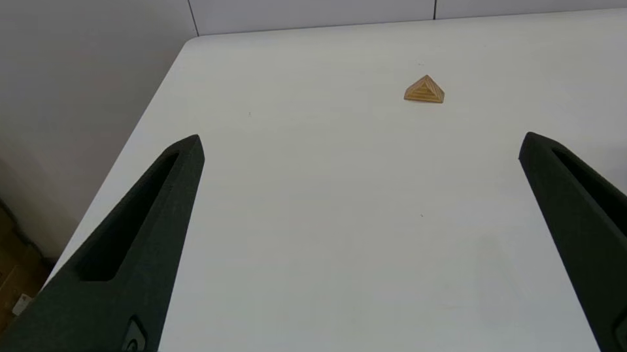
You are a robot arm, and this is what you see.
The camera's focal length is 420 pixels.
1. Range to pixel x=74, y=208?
1071 mm.
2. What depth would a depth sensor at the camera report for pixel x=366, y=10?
685 mm.
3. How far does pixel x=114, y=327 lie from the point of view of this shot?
67 mm.
